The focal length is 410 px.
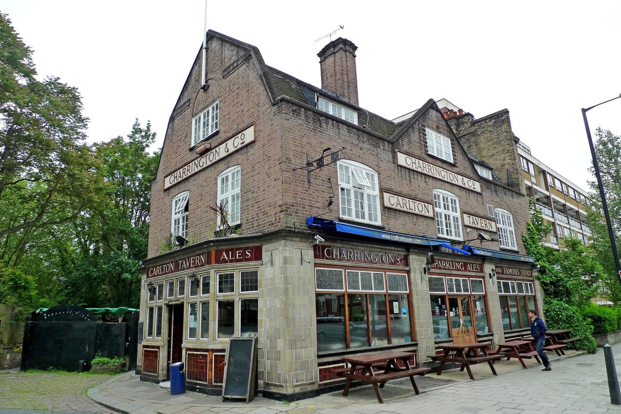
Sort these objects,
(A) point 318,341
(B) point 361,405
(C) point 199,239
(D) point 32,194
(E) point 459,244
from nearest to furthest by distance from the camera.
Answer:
1. (B) point 361,405
2. (A) point 318,341
3. (C) point 199,239
4. (E) point 459,244
5. (D) point 32,194

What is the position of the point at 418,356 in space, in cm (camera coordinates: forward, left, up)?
(1278, -334, -461)

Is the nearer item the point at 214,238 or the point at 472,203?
the point at 214,238

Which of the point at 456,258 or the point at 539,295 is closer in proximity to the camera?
the point at 456,258

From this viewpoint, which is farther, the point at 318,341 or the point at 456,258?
the point at 456,258

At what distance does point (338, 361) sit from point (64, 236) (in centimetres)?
2594

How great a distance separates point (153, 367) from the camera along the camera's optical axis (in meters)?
13.1

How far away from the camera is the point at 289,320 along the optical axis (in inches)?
380

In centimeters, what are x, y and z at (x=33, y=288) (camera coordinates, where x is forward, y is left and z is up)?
(2128, 1423, -422)

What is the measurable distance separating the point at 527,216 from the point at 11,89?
81.4 feet

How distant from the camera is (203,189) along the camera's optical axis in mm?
13734

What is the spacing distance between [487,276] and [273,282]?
10649 mm

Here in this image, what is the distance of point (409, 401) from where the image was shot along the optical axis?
8953 millimetres

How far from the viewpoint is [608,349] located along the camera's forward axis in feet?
26.9

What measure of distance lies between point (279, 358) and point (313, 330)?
1.10m

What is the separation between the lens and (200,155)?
1417cm

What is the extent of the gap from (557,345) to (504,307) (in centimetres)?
273

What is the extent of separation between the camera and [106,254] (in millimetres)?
26891

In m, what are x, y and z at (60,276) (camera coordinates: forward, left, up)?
(30.81, 18.60, -5.18)

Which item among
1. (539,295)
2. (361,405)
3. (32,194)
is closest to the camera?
(361,405)

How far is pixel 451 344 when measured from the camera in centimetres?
1355

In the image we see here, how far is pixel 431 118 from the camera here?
674 inches

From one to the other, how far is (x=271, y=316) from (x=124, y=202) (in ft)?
71.7
